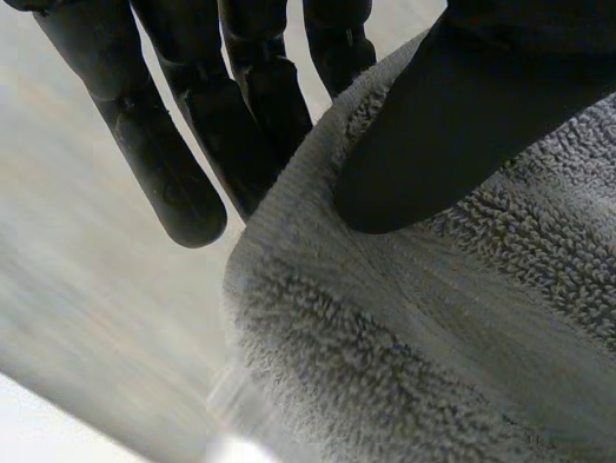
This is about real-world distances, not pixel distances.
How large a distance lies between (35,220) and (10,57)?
0.174 metres

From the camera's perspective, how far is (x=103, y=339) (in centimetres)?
56.5

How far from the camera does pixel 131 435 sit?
0.590 m

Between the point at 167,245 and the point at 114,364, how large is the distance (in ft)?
0.534

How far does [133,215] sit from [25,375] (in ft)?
0.748

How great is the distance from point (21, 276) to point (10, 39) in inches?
10.02

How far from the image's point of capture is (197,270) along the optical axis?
58.1 centimetres

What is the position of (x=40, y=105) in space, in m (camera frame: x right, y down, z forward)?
(-0.288, -0.136, 0.505)

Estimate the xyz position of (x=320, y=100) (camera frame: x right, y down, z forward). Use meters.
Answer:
(0.017, -0.166, 0.590)

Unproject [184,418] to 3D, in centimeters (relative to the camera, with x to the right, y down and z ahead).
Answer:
(-16.3, 24.7, 60.7)

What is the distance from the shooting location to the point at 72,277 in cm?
54.4

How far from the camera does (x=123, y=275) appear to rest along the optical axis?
22.01 inches

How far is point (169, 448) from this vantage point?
60.7 cm

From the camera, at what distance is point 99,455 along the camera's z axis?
529 mm

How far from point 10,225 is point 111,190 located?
11.3cm

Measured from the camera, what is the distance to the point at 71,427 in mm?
540

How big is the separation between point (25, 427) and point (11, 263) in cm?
18.2

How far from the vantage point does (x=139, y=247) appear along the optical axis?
0.559 metres
